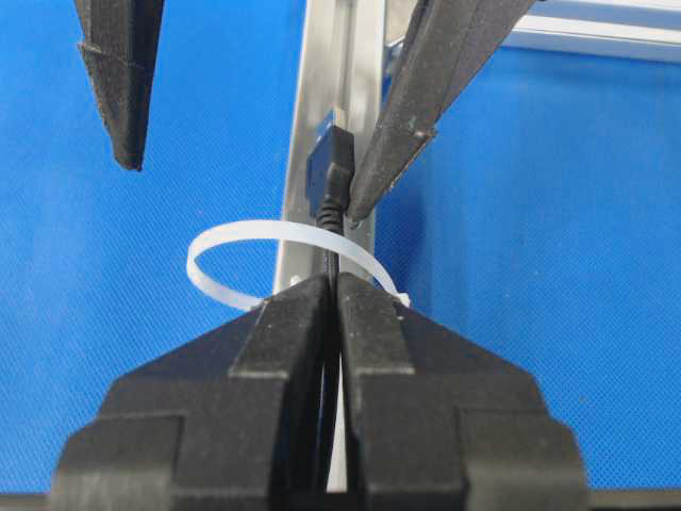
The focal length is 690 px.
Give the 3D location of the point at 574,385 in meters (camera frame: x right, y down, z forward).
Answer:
(0.077, 0.039, 0.225)

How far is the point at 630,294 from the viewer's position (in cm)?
24.2

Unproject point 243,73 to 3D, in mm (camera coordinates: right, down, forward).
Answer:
(-38, -78, 283)

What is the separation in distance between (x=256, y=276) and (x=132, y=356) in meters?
0.049

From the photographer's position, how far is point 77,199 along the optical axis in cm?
25.1

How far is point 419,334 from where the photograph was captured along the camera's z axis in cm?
10.1

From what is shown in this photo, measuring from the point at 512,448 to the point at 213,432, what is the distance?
0.030 meters

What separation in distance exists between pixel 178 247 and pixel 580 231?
14.5cm

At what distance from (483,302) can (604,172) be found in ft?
0.255

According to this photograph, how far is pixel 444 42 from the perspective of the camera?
118 mm

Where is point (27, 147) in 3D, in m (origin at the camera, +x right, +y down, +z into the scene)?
(-0.117, -0.045, 0.261)

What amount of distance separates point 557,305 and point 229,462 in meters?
0.193

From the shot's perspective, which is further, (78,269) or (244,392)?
(78,269)

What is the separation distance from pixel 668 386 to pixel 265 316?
0.168 m

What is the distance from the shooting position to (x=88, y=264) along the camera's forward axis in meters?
0.238

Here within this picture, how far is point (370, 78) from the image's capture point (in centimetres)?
25.8

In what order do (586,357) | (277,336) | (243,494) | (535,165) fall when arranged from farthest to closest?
(535,165), (586,357), (277,336), (243,494)

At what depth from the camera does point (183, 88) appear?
0.913 feet

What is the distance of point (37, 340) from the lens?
0.224 meters

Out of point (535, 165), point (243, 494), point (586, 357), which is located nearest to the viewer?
point (243, 494)

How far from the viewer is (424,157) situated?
0.878ft

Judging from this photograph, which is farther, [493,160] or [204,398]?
[493,160]

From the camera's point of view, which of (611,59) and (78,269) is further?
(611,59)
